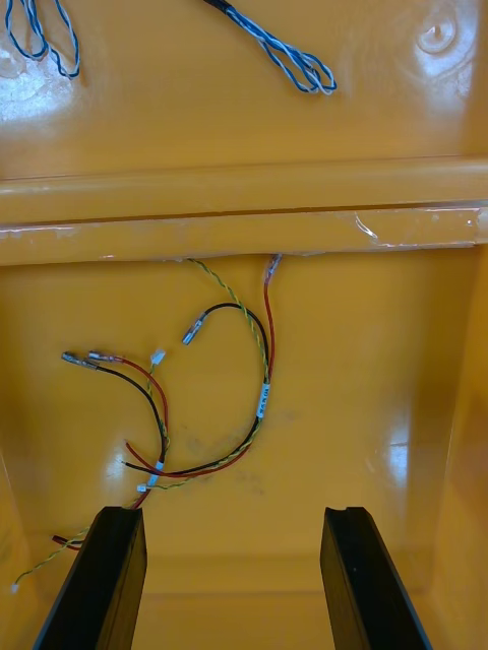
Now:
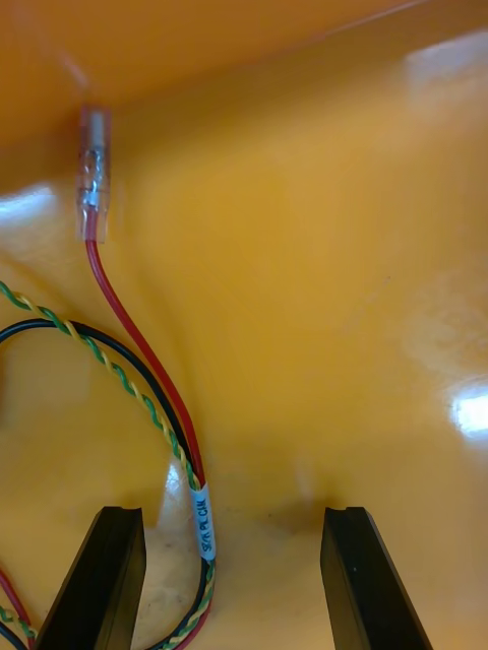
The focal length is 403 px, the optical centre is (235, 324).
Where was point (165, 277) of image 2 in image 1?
[283, 302]
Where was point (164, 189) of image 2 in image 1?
[293, 274]
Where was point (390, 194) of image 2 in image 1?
[365, 294]
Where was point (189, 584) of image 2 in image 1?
[245, 430]
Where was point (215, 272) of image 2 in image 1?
[300, 304]
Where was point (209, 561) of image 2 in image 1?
[260, 419]
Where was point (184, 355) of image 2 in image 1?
[279, 331]
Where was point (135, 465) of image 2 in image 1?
[245, 369]
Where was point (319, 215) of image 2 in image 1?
[341, 295]
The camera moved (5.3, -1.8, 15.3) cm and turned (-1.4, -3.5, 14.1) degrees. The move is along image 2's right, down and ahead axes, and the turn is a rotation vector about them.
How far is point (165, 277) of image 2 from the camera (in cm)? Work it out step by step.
In image 1: (283, 302)
Lens distortion: small
With the camera's turn undone = (283, 302) rotated by (1.4, 3.5, -14.1) degrees = (300, 278)
Disparity in x = 300 − 165 = 135 px
Pixels from centre = 300 − 235 = 65 px
Depth = (focal length × move right − pixels from centre × move ahead) / disparity = (403 × 5.3 − 65 × 15.3) / 135 = (2135.9 − 994.5) / 135 = 1141.4 / 135 = 8.5 cm
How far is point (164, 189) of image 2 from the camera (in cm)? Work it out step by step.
In image 1: (293, 274)
Lens distortion: small
With the camera's turn undone = (293, 274) rotated by (1.4, 3.5, -14.1) degrees = (303, 248)
Disparity in x = 303 − 164 = 139 px
Pixels from centre = 303 − 235 = 68 px
Depth = (focal length × move right − pixels from centre × move ahead) / disparity = (403 × 5.3 − 68 × 15.3) / 139 = (2135.9 − 1040.4) / 139 = 1095.5 / 139 = 7.9 cm
